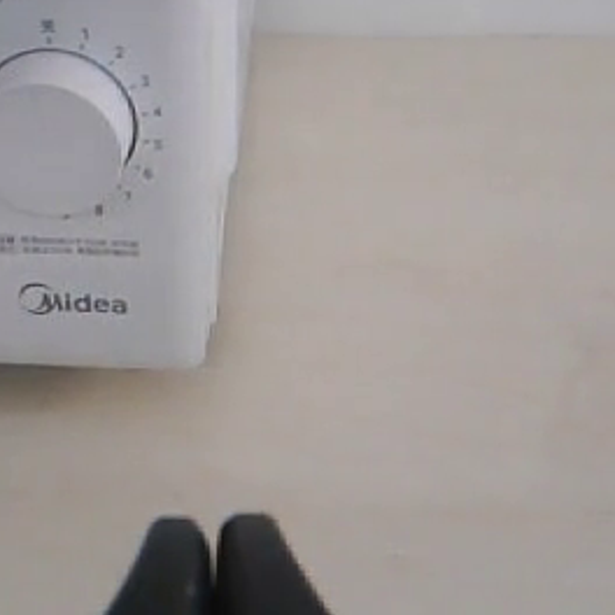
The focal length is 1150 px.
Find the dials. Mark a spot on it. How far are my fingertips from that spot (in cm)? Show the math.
Where the fingertips would meet: pixel (214, 598), depth ≈ 12.0 cm
Dials: pixel (54, 133), depth ≈ 32.4 cm
Forward = object depth − fingertip depth = 32.4 − 12.0 = 20.4 cm
Right of the fingertips ≈ -4.6 cm
Down from the fingertips ≈ -7.7 cm
Straight-line distance = √(forward² + right² + down²) = √(20.4² + (-4.6)² + (-7.7)²) = 22.3 cm
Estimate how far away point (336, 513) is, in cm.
36.9
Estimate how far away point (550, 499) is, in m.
0.374
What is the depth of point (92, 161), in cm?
32.9
